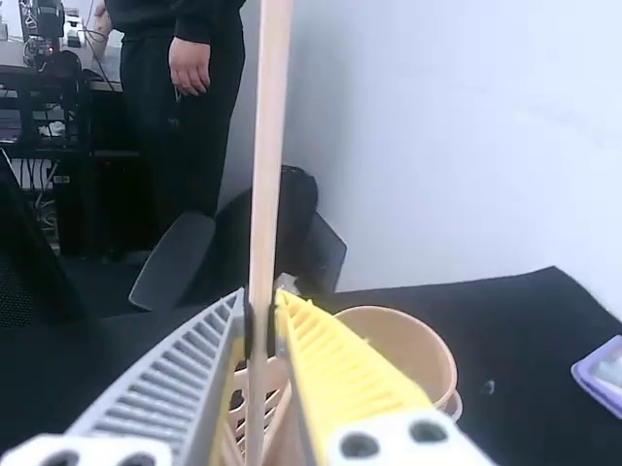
Q: Farther one, the spot at (504, 418) or the spot at (357, 228)?
A: The spot at (357, 228).
Q: Please compute the straight-line distance between the spot at (357, 228) and the spot at (504, 418).
A: 30 inches.
Q: So how much further back is the spot at (431, 258) than the spot at (517, 330), then?
A: 15 inches.
Q: How far apart are the spot at (401, 43) and the spot at (516, 172) in real space, point to point?
A: 17 inches.
Q: Let me know the depth of the spot at (399, 264).
A: 40 inches.
Q: What is the distance between the spot at (517, 330) and the spot at (431, 258), measured point to point?
A: 15 inches.
Q: Please tell me the depth of the spot at (401, 43) as seen from the camera.
A: 40 inches.
